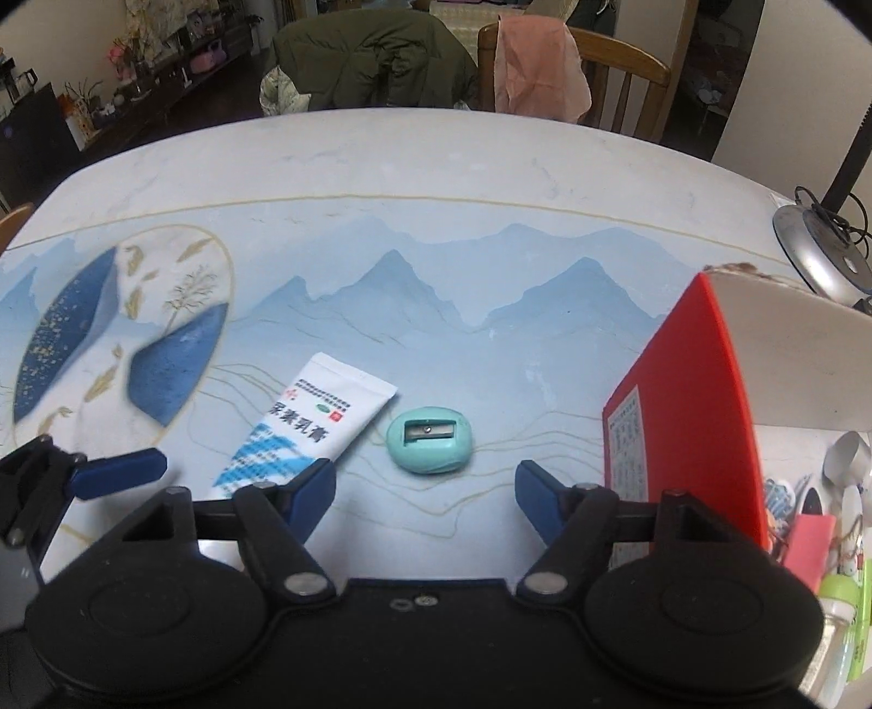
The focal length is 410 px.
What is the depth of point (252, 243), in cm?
28.3
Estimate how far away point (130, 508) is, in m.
0.181
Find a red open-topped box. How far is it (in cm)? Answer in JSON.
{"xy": [687, 393], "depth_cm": 11.9}
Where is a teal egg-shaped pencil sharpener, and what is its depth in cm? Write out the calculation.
Position in the image: (429, 440)
Edge pixels: (385, 441), (472, 441)
Size in the image = 472 − 385 = 87 px
Actual size ≈ 4.0 cm
Distance = focal length × actual size ÷ size in the image = 410 × 4.0 ÷ 87 = 18.9 cm
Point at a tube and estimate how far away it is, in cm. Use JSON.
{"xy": [322, 420], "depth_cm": 18.8}
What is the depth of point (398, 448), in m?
0.184
